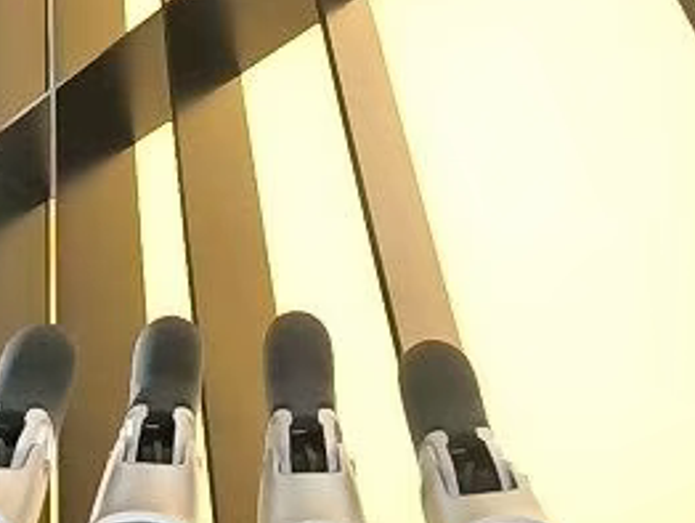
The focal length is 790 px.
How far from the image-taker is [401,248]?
576 mm

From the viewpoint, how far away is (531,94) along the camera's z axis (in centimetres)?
58.2

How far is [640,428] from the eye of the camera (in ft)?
1.48

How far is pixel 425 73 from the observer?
63.8 centimetres

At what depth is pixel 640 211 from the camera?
50.6 cm

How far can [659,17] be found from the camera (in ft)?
1.82

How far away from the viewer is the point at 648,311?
1.568ft

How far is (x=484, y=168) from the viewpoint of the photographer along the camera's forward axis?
57.5cm

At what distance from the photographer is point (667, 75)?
1.753 feet

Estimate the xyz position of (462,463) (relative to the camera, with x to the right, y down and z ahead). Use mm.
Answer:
(15, 26, 104)

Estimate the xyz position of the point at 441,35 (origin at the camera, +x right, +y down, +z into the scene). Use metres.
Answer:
(0.067, -0.171, 0.648)
